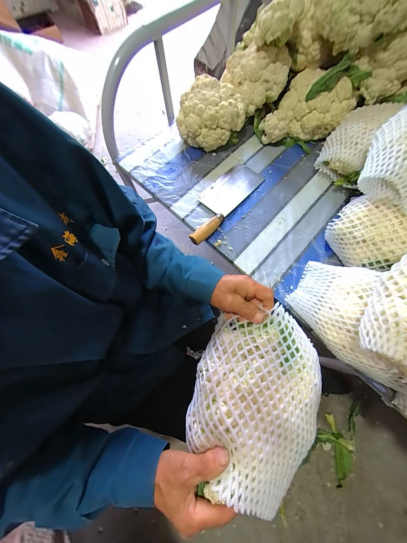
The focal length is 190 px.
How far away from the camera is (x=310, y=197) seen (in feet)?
1.652

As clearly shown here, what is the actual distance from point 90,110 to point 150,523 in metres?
1.859

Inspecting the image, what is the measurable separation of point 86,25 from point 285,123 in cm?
173.6

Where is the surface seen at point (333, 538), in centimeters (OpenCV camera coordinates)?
(42.5, 86.9, 60.7)

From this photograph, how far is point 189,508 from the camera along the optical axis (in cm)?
22.4

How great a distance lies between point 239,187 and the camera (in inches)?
20.34

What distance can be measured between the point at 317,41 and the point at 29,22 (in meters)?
1.974

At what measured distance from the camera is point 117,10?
1.163m

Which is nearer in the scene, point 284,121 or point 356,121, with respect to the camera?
point 356,121

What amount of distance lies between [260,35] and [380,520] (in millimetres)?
1440

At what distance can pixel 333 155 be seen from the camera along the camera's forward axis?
0.464m

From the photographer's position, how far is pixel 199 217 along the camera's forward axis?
0.499 meters

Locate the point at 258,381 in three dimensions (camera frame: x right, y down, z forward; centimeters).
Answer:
(7.6, 15.2, 25.9)

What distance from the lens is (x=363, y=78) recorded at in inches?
17.42

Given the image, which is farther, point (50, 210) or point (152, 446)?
point (152, 446)

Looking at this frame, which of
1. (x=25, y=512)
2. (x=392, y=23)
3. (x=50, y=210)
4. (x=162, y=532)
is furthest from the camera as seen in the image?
(x=162, y=532)

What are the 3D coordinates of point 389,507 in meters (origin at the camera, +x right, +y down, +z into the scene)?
(0.622, 0.787, 0.620)

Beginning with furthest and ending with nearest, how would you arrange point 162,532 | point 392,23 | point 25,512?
point 162,532 > point 392,23 > point 25,512

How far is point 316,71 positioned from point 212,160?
0.340 m

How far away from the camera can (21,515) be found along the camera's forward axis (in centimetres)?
22.2

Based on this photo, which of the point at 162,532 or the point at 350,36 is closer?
the point at 350,36

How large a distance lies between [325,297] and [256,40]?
2.093ft

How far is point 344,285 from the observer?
13.84 inches
